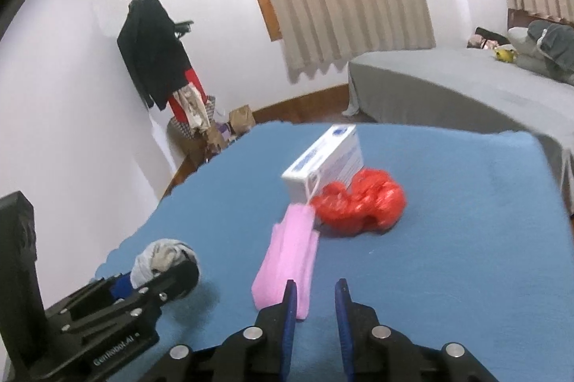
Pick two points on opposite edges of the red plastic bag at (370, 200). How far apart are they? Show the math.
Actual size ≈ 7.5 cm
Edges: (323, 222), (401, 187)
Size in the image = √((401 − 323)² + (222 − 187)²) = 85 px
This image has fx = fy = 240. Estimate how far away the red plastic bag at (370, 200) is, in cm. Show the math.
Depth = focal length × actual size / size in the image = 240 × 7.5 / 85 = 21.2 cm
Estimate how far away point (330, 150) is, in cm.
22.6
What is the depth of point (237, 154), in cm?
44.7
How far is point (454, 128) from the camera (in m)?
0.758
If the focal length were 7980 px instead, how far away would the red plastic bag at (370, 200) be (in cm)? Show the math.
Depth = focal length × actual size / size in the image = 7980 × 7.5 / 85 = 704.1 cm
